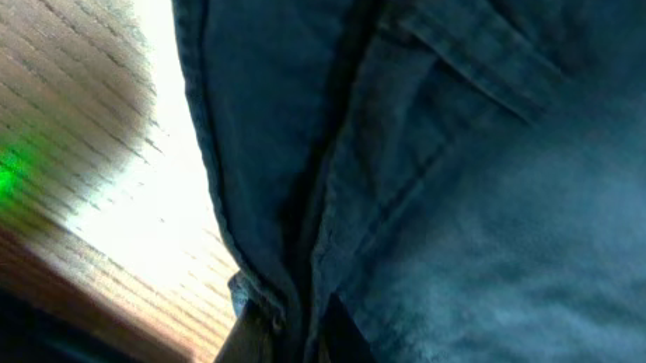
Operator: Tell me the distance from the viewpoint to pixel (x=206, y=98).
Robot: 10.2 cm
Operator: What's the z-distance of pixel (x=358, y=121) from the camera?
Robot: 10.9 cm
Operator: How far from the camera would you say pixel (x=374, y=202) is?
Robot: 12.3 cm
